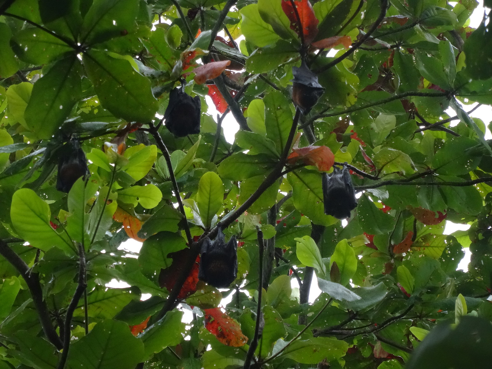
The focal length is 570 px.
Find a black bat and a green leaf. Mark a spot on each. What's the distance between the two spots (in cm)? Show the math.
Black bat: pixel (219, 261), depth ≈ 207.1 cm
Green leaf: pixel (54, 97), depth ≈ 190.8 cm
Gap in the image plane ≈ 78.8 cm
Depth gap = 207.1 − 190.8 = 16.3 cm
Total distance = √(gap in the image plane² + depth gap²) = √(78.8² + 16.3²) = 80.5 cm
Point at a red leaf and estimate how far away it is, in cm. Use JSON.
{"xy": [176, 271], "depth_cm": 222.5}
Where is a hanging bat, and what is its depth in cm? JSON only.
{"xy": [338, 193], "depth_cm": 220.0}
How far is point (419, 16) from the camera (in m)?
2.725
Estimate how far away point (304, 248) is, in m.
2.293
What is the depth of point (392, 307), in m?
2.659
